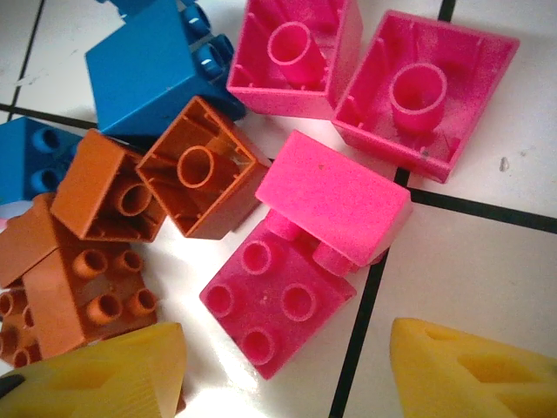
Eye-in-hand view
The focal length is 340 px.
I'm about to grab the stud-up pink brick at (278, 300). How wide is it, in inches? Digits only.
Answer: 1.2
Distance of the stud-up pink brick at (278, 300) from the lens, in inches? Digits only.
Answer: 3.6
